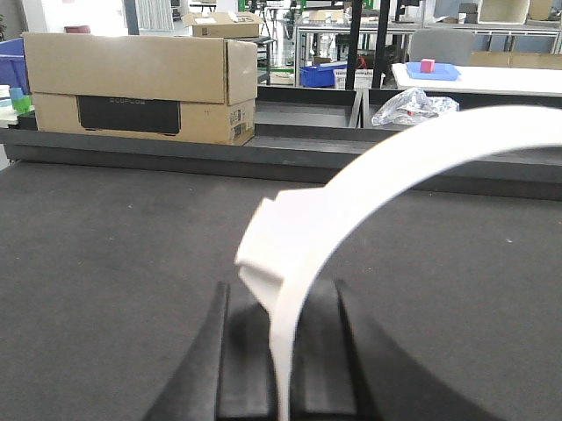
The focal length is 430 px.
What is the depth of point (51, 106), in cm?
99.6
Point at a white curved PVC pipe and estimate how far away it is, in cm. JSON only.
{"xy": [295, 231], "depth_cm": 10.0}
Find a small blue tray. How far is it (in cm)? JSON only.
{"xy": [443, 70], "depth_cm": 211.9}
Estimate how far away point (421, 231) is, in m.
0.768
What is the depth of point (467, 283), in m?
0.641
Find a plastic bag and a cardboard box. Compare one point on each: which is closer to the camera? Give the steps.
Plastic bag: pixel (408, 109), depth ≈ 155.9 cm
Cardboard box: pixel (127, 87), depth ≈ 94.6 cm
Compare the depths: 94.6 < 155.9
Closer: cardboard box
